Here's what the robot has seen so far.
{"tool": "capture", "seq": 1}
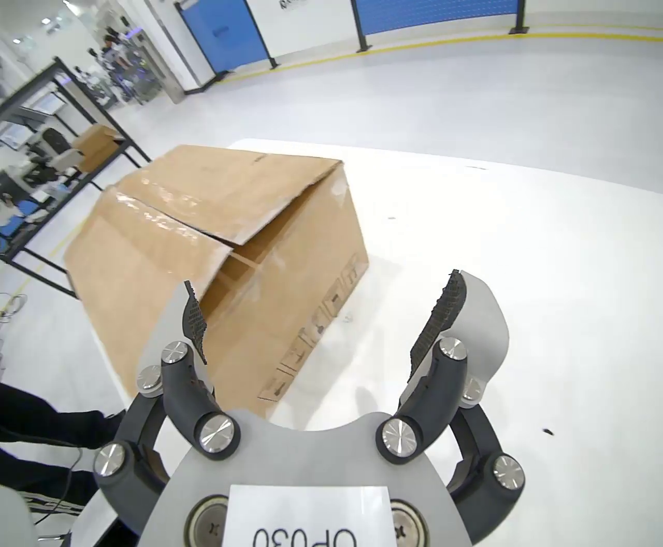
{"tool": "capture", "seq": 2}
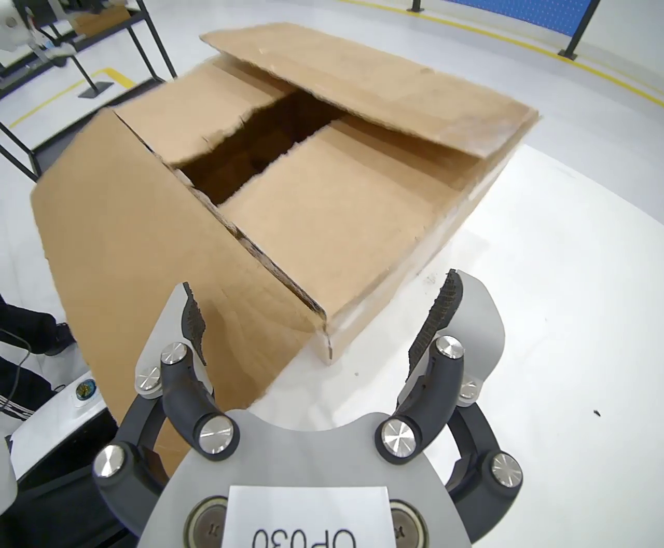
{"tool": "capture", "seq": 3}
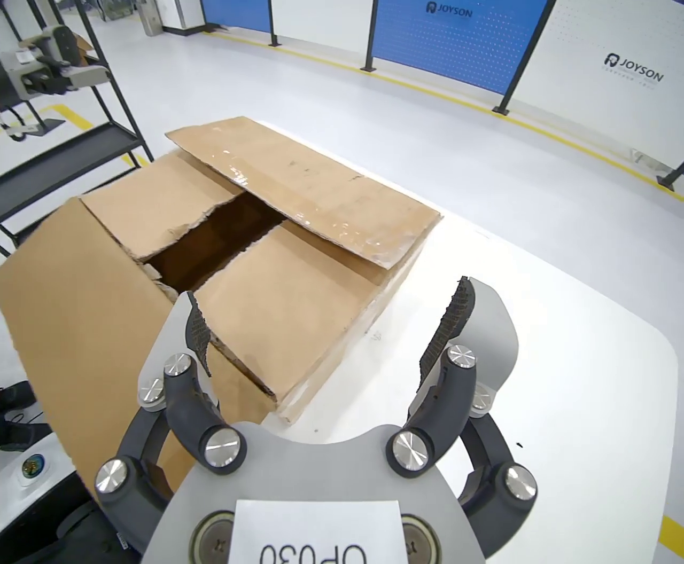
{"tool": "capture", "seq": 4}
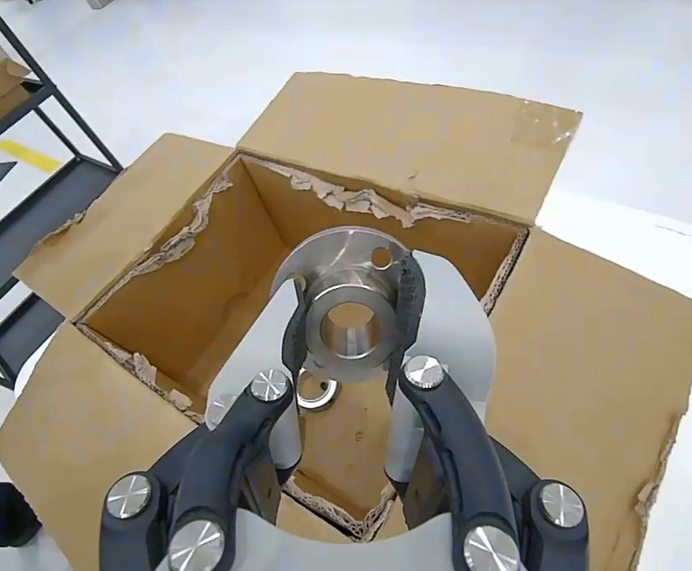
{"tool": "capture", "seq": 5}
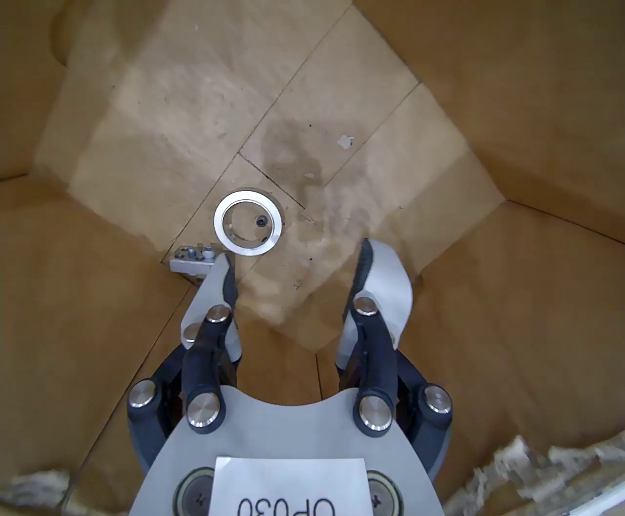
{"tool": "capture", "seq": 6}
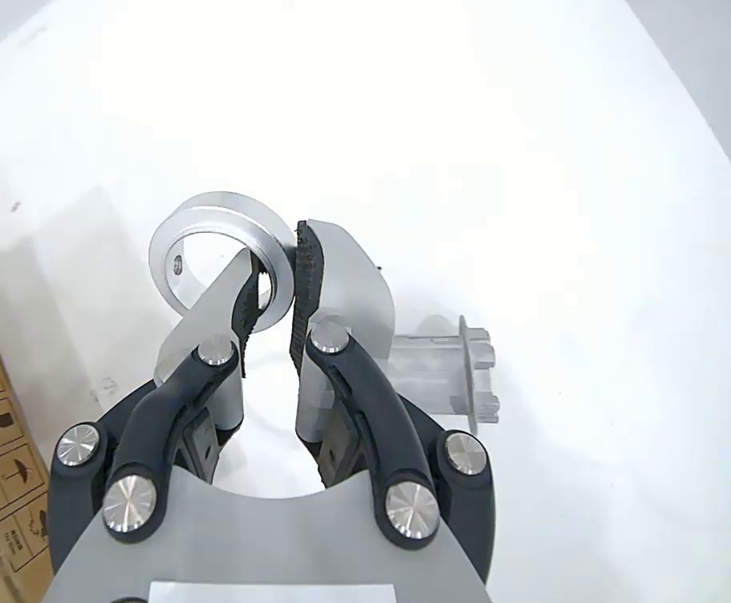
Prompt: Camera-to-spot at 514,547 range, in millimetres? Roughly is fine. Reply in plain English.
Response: About 881 mm.

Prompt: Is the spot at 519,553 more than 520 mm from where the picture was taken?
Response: Yes.

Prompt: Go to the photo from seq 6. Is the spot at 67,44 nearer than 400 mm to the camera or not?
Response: No.

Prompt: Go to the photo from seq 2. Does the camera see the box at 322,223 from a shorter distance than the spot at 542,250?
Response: Yes.

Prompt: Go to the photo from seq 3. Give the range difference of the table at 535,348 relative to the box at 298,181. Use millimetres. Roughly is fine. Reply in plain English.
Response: Approximately 79 mm.

